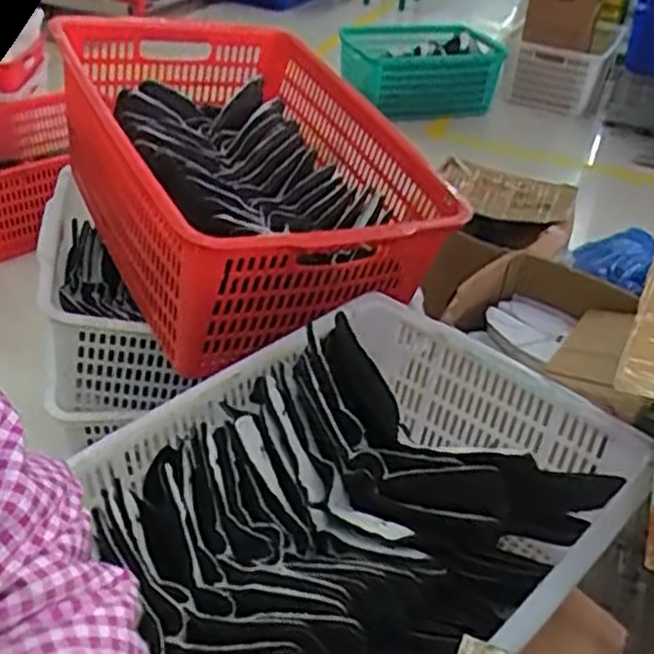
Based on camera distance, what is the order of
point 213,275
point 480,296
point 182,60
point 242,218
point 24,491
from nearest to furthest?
point 24,491 < point 213,275 < point 242,218 < point 182,60 < point 480,296

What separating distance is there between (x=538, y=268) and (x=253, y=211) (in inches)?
29.28

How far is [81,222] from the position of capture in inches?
48.08

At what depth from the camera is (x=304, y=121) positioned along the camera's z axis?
123.9 centimetres

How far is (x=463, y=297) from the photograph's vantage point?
1.38 metres

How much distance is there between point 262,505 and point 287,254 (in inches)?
11.92

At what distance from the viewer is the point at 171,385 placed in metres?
1.13

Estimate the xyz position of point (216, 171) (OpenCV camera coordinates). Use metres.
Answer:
(-0.147, -0.207, 1.029)

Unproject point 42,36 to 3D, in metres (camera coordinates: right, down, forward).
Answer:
(-0.882, -0.900, 2.399)

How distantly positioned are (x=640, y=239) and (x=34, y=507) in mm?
1761

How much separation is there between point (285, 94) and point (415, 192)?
0.33 meters

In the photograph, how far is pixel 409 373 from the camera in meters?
0.96

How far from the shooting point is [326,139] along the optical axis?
122.3 centimetres

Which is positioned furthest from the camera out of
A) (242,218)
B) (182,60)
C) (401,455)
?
(182,60)

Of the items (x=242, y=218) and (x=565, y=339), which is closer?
(x=242, y=218)

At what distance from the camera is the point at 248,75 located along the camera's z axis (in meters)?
1.30

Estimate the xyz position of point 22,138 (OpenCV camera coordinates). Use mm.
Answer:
(-905, -562, 2301)

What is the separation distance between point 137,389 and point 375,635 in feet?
2.10

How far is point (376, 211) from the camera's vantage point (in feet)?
3.78

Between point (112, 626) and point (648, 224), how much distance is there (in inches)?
83.23

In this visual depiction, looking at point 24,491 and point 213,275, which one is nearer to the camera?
point 24,491

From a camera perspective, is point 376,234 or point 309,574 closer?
point 309,574

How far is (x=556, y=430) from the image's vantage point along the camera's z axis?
843mm
